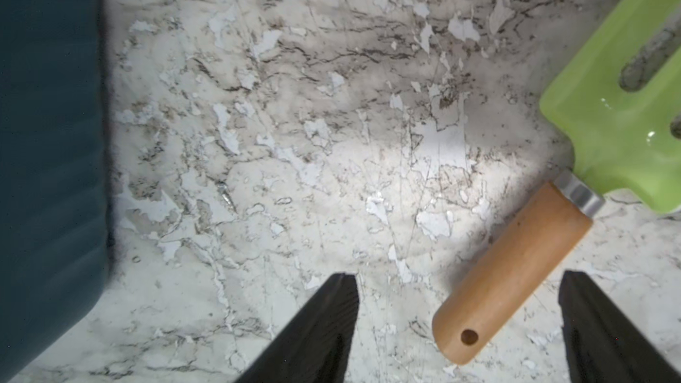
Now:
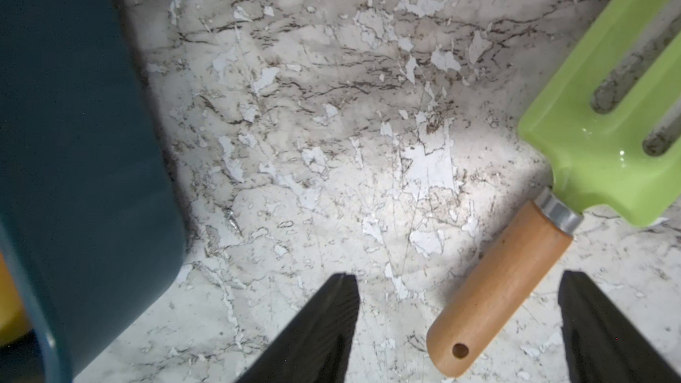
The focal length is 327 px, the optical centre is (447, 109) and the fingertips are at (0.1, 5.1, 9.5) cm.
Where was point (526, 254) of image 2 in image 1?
[544, 237]
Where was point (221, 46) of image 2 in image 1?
[219, 4]
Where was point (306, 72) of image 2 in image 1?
[311, 36]
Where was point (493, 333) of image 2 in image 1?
[504, 320]
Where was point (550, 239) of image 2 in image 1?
[571, 222]
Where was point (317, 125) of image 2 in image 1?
[321, 95]
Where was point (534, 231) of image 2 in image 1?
[554, 213]
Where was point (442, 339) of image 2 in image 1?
[449, 324]
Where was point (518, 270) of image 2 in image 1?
[535, 254]
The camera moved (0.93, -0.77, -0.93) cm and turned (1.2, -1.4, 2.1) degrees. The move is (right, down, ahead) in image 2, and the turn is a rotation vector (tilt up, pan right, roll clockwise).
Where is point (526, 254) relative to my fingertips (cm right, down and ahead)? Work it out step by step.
Match in image 1: (544, 237)
Lens distortion: small
Without the rotation = (544, 237) rotated by (-1.2, 1.4, -2.1) degrees = (558, 242)
Disparity in x = 558 - 526 = 32 px
Pixels from centre = 558 - 447 = 111 px
Depth = (focal length * move right - pixels from centre * move ahead) / disparity = (327 * 0.93 - 111 * (-0.93)) / 32 = (304.11 - (-103.23)) / 32 = 407.34 / 32 = 12.7 cm
Right of the camera ~ 3.1 cm
Down from the camera ~ 5.3 cm
Offset = (right, down, depth) - fingertips = (3.1, 5.3, 12.7) - (0.1, 5.1, 9.5) = (3.0, 0.2, 3.2) cm
Would closing now pinch that exact spot? no
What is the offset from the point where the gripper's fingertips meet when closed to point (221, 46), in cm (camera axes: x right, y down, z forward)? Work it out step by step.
Match in image 1: (219, 4)
Lens distortion: small, but non-square pixels can throw off triangulation
Depth by eye ~ 14.8 cm
Right of the camera ~ -10.3 cm
Down from the camera ~ -2.7 cm
Offset = (right, down, depth) - fingertips = (-10.3, -2.7, 14.8) - (0.1, 5.1, 9.5) = (-10.4, -7.8, 5.3) cm
Would closing now pinch that exact spot? no
